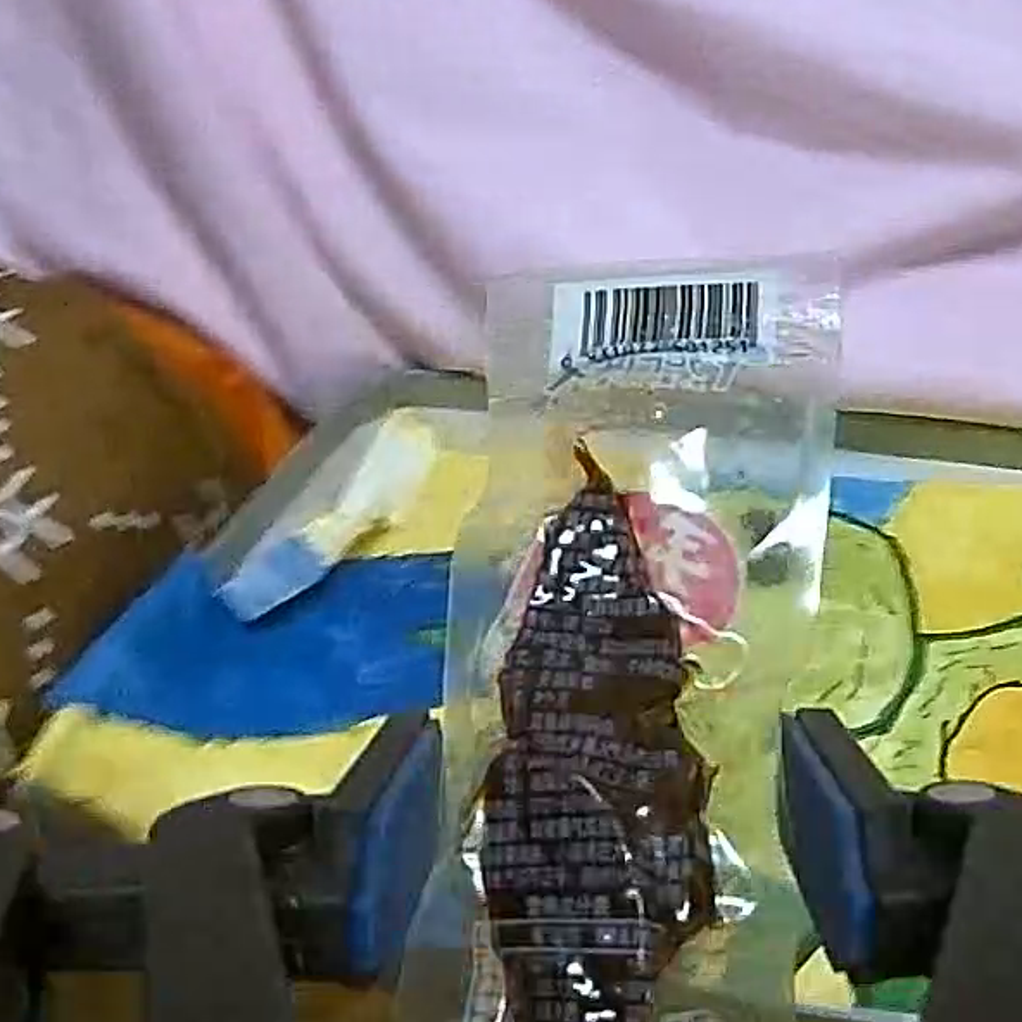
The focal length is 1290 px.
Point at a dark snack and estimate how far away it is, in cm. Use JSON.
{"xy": [594, 782], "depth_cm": 13.7}
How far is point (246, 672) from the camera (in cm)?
38.5
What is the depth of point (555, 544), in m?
0.156
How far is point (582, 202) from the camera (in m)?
0.463
